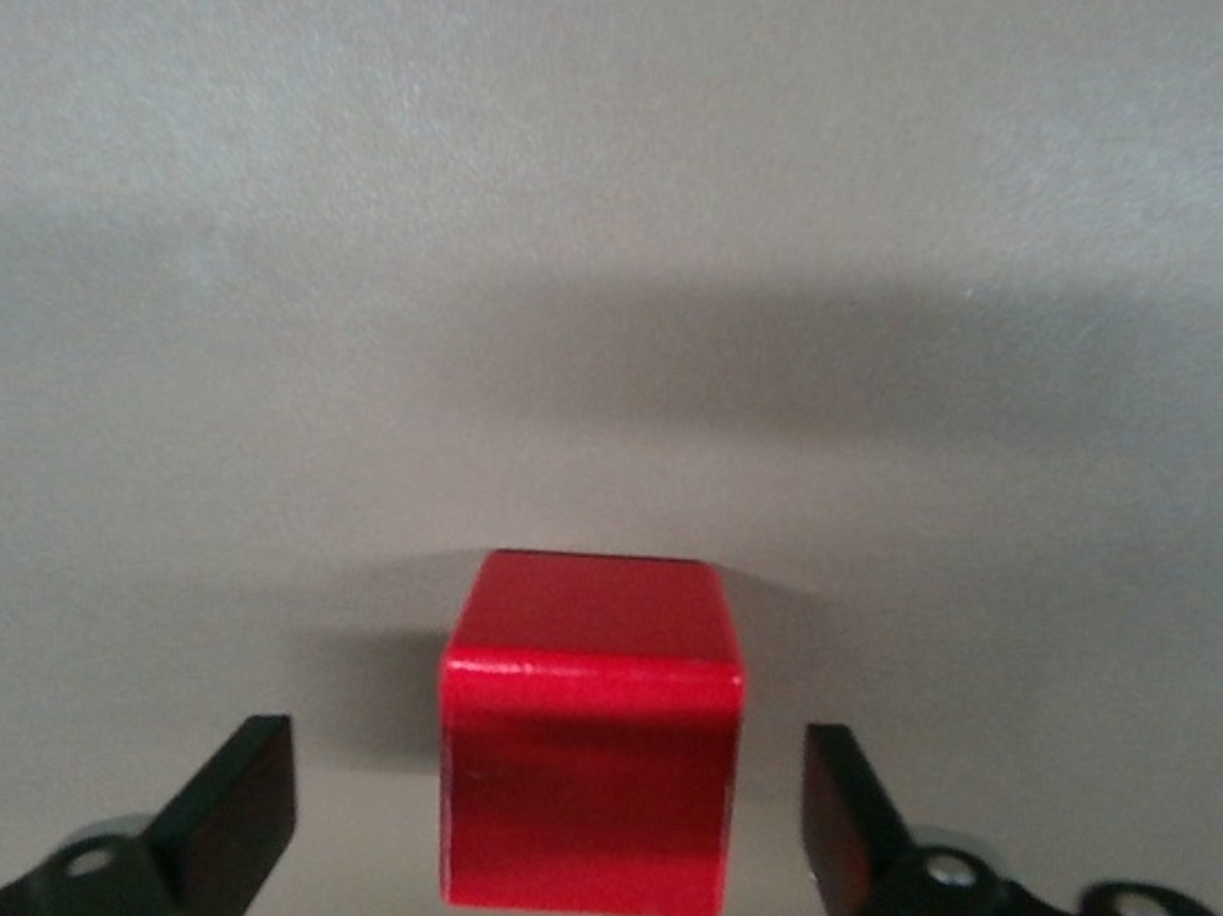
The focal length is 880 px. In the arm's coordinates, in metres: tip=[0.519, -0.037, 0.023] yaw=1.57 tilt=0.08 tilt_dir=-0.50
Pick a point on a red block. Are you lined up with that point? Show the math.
Red block: pixel (587, 763)
Where the gripper would land: (549, 777)
Error right in the picture ≈ 0.008 m
Error up in the picture ≈ 0.012 m
Picture right, in the arm's axes = (cos(yaw), sin(yaw)) = (cos(1.57), sin(1.57)) = (0.001, 1.000)
Picture up, in the arm's axes = (-sin(yaw), cos(yaw)) = (-1.000, 0.001)
Move = error right * picture right + error up * picture up = 0.008 * (0.001, 1.000) + 0.012 * (-1.000, 0.001) = (-0.012, 0.008) m
Goal = tip + move = (0.519, -0.037) + (-0.012, 0.008) = (0.507, -0.029) m
Distance to move = sqrt((-0.012)^2 + 0.008^2) = 0.014 m
Lined up (within 0.02 m)? 0.014 < 0.02, so yes
